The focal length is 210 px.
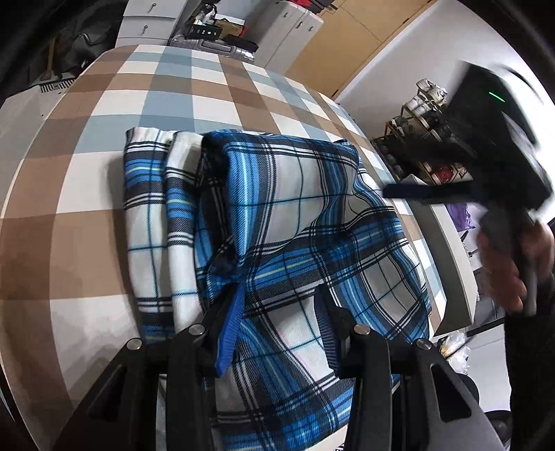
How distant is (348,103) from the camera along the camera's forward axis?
5.753 ft

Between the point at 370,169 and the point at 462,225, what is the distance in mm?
962

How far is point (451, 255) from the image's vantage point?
44.8cm

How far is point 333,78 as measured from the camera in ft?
5.335

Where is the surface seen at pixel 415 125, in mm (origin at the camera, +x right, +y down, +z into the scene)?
(877, -718, 1028)

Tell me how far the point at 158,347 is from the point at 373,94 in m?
2.186

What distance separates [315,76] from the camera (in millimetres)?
1577

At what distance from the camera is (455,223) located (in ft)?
2.965

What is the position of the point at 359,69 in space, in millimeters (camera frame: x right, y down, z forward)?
(795, -1669, 1529)

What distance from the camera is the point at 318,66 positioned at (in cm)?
147.7

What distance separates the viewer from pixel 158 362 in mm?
61

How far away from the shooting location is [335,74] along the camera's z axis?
5.196ft

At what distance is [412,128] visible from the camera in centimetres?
105.0

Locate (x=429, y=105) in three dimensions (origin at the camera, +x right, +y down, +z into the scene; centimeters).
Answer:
(91.7, -80.6, 87.4)

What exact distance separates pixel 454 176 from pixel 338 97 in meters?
1.493
